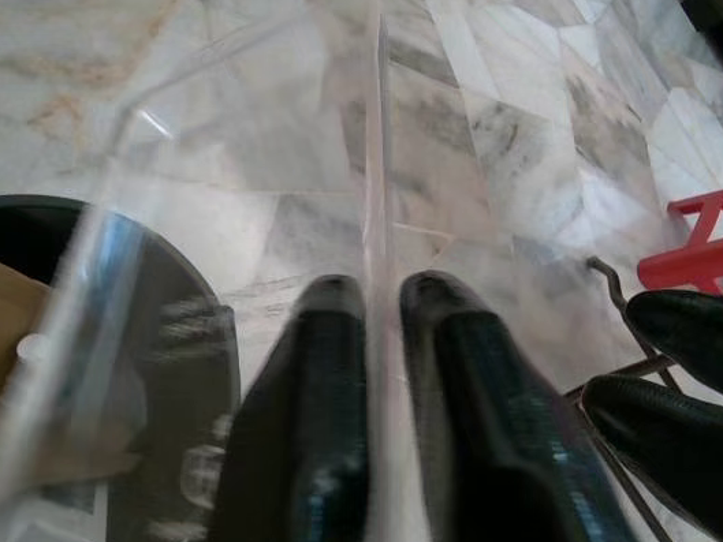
> Please verify whether the lens is less than 9 inches from the spot at (612,399). True or false?
True
> camera to the spot at (237,219) distance pls
[inches] Use a full sentence.
From the viewpoint of this photo, the spot at (237,219) is 34.2 inches away.
> What depth would a depth sensor at the camera report for the spot at (260,254)? [inches] Use a full sentence.
The camera's distance to the spot at (260,254) comes out to 33.4 inches.
> Need the farther of the spot at (511,123) and the spot at (253,240) from the camera. Use a full sentence.
Of the spot at (511,123) and the spot at (253,240), the one farther from the camera is the spot at (511,123).
> I'd like to know which is nearer the camera: the spot at (595,150) or the spot at (466,96). Use a full sentence.
In the depth comparison of the spot at (595,150) and the spot at (466,96), the closer one is the spot at (466,96).
> Find the real distance, not the image one, between the spot at (595,150) and the spot at (612,399). [inches] Use a full sentence.
Taking depth into account, the spot at (595,150) and the spot at (612,399) are 47.3 inches apart.
